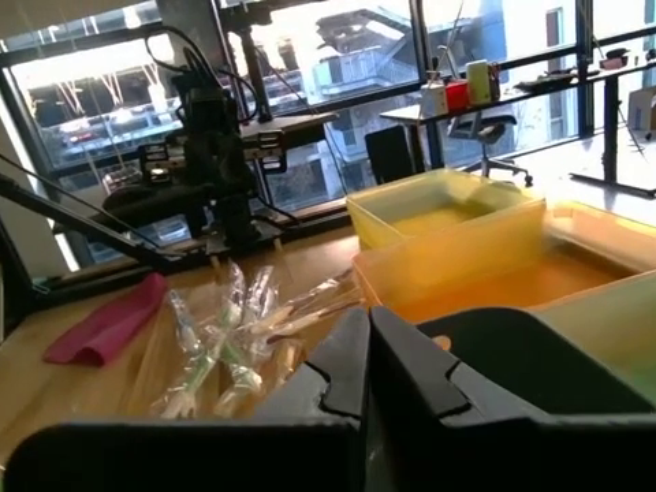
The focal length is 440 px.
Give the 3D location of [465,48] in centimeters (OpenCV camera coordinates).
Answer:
(116.3, -167.3, 372.4)

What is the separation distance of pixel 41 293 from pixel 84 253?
107.26 inches

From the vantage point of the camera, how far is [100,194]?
128.4 centimetres

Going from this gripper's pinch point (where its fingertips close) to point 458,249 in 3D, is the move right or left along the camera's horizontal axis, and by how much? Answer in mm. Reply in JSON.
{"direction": "right", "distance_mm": 138}

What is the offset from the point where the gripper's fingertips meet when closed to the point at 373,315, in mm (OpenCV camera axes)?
(-1, -3, -11)

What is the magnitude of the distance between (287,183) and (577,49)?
9.472 ft

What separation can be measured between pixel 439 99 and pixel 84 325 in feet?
7.166

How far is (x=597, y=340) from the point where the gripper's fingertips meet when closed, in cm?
28.1

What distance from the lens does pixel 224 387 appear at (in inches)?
15.79

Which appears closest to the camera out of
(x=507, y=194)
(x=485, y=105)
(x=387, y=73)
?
(x=507, y=194)

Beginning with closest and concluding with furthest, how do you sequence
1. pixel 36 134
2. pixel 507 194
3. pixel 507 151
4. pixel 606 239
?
pixel 606 239
pixel 507 194
pixel 36 134
pixel 507 151

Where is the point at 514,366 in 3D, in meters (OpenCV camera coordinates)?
(0.126, 0.082, 0.297)

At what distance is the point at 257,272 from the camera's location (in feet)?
2.162

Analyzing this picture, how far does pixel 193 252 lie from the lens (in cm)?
73.3

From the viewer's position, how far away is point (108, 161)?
3.372m

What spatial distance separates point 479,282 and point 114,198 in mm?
890

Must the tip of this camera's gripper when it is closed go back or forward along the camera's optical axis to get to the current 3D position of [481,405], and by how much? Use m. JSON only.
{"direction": "back", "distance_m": 0.049}

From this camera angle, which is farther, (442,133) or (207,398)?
(442,133)

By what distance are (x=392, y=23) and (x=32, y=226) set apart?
3.036 metres

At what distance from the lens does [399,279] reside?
49.8 centimetres

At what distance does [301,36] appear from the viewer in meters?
3.477

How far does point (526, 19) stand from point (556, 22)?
30.9 cm

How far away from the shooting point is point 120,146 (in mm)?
3356

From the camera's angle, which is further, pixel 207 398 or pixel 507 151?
pixel 507 151

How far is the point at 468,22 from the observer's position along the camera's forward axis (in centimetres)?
367.0

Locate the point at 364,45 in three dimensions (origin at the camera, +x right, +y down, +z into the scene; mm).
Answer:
(293, -1617, 3565)

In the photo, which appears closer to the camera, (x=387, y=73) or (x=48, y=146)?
(x=48, y=146)
